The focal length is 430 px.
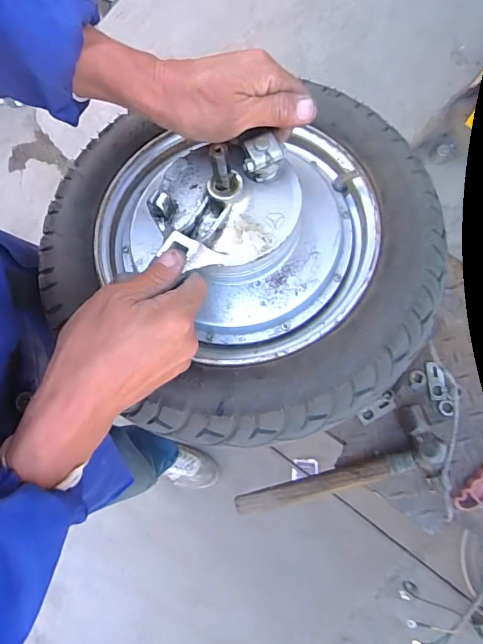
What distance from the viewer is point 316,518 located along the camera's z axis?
132.1 cm

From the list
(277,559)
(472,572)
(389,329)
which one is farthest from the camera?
(277,559)

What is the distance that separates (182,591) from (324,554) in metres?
0.488

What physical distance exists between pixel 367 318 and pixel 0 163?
72.53 inches

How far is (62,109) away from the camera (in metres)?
0.346

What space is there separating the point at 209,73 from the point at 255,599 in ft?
4.839

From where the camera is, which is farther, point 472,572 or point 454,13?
point 454,13

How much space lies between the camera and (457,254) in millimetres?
1406

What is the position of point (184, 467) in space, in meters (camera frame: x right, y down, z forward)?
(-0.185, 0.469, 1.391)

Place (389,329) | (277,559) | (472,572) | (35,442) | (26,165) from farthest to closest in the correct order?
1. (26,165)
2. (277,559)
3. (472,572)
4. (389,329)
5. (35,442)

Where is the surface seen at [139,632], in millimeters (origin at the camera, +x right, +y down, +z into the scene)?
(-336, 1018, 1412)

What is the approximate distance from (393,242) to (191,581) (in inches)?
55.20

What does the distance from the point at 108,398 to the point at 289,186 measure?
22.9 cm

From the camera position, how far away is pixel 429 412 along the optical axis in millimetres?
679

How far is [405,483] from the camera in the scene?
64.3 centimetres

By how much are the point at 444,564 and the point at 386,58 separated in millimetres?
1576

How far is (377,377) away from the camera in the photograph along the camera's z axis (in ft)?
1.167

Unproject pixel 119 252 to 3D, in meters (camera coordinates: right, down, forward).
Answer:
(-0.121, -0.069, 0.430)

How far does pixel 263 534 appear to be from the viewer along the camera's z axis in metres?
1.364

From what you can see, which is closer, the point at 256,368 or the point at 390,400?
the point at 256,368

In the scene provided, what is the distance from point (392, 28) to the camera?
141.8 cm

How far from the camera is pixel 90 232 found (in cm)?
42.0

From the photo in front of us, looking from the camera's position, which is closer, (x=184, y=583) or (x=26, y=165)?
(x=184, y=583)
